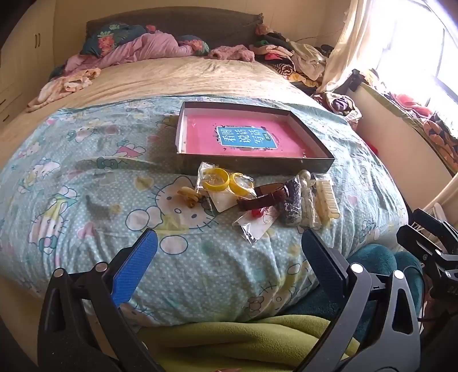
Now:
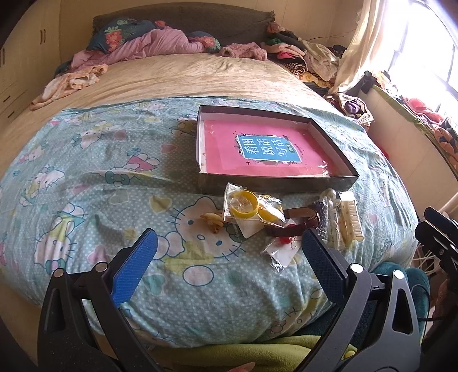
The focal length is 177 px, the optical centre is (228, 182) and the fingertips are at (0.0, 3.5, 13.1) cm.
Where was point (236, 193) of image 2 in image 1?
[209, 169]
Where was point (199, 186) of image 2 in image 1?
[177, 167]
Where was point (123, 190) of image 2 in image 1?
[112, 173]
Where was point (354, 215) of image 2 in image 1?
[329, 193]
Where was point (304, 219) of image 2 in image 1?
[272, 192]
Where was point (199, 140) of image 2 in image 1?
[180, 130]
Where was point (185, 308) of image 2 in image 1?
[161, 276]
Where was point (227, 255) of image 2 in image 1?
[201, 226]
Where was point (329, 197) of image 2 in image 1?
[303, 177]
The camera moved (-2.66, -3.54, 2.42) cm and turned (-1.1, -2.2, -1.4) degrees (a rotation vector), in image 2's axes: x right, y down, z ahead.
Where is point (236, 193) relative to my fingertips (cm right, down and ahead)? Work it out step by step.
Match in image 1: (209, 169)
Lens distortion: small
Corrected for the turn = (209, 169) rotated by (1.1, 2.2, 1.4) degrees = (216, 165)
Parallax in y = 165 - 193 = -28 px
Pixels from centre = 165 - 182 = -17 px
Depth = (focal length * move down - pixels from centre * move ahead) / parallax = (177 * (-3.54) - (-17) * 2.42) / (-28) = (-626.58 - (-41.14)) / (-28) = -585.44 / (-28) = 20.9 cm
Right of the camera = (x - centre x) * depth / focal length = (236 - 228) * 20.9 / 177 = 0.9 cm
Down from the camera = (y - centre y) * depth / focal length = (193 - 182) * 20.9 / 177 = 1.3 cm
From the fingertips = (right, down, depth) - fingertips = (0.9, 1.3, 20.9) - (0.0, 3.5, 13.1) = (0.9, -2.2, 7.8) cm
Between the fingers? no
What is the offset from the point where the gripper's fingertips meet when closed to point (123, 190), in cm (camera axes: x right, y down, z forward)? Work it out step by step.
Match in image 1: (112, 173)
Lens distortion: too large to triangulate
Estimated depth ≈ 22.3 cm
Right of the camera ≈ -15.2 cm
Down from the camera ≈ 1.1 cm
From the fingertips = (right, down, depth) - fingertips = (-15.2, 1.1, 22.3) - (0.0, 3.5, 13.1) = (-15.2, -2.4, 9.2) cm
Between the fingers? no
